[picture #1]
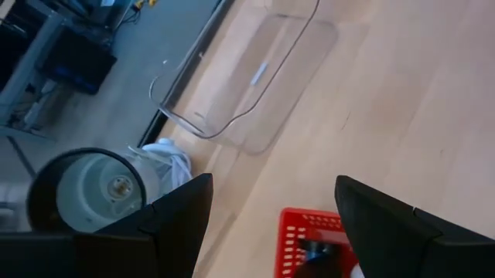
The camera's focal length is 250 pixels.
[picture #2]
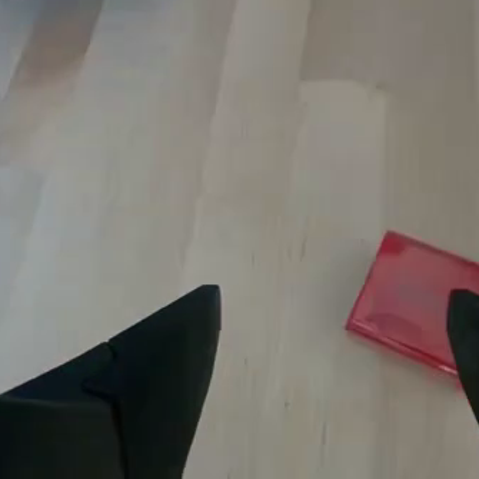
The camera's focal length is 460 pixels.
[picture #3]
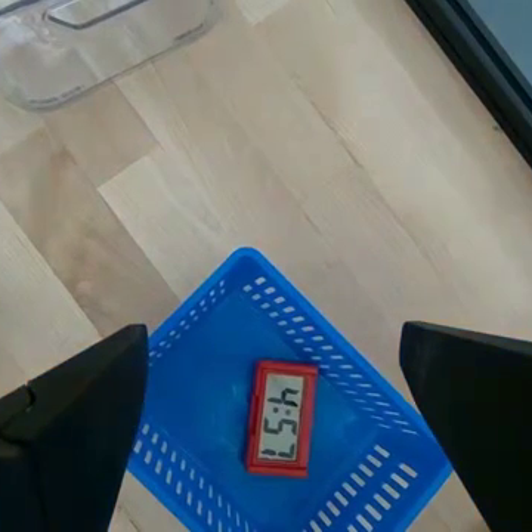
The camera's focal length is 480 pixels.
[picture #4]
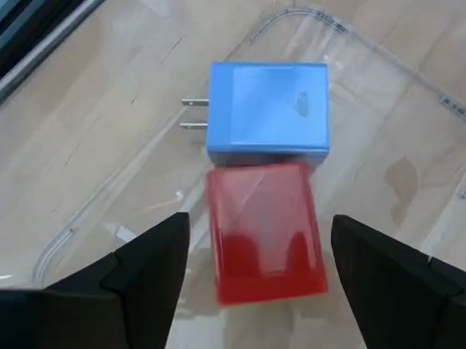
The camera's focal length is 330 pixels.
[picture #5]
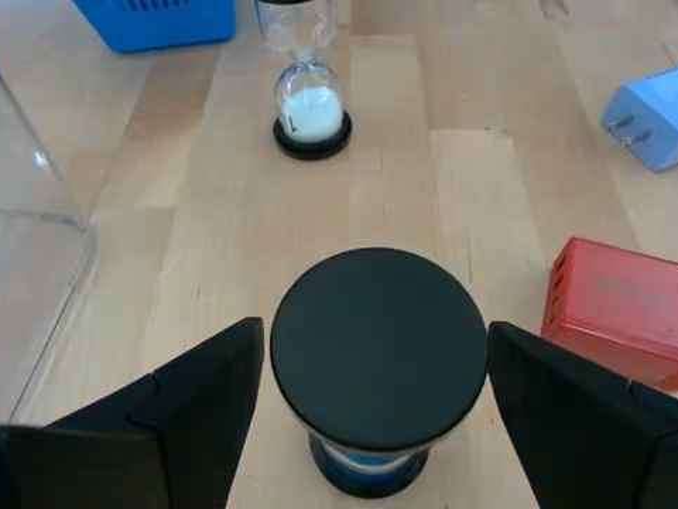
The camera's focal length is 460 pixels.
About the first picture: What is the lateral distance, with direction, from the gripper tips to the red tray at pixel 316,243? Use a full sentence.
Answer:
To be in line with the red tray at pixel 316,243, the fingertips should slide 5.5 centimetres to the right.
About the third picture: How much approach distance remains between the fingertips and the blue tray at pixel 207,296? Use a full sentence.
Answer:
Measured along the approach axis, the fingertips are short of the blue tray at pixel 207,296 by 12.3 centimetres.
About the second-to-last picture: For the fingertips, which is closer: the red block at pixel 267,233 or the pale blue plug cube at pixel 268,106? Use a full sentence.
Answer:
Of the red block at pixel 267,233 and the pale blue plug cube at pixel 268,106, the one with less distance to the fingertips is the red block.
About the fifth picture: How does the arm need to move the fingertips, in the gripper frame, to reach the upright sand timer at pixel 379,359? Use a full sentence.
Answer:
In the tool frame, the upright sand timer at pixel 379,359 is offset from the fingertips by 0.1 centimetres to the right, 0.0 centimetres down and 0.9 centimetres back.
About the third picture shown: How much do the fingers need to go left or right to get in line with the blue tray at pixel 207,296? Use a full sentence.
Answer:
The sideways correction needed to align the end effector with the blue tray at pixel 207,296 is 2.5 centimetres to the left.
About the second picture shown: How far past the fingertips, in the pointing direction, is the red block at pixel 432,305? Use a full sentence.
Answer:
Measured along the approach axis, the fingertips are short of the red block at pixel 432,305 by 5.9 centimetres.
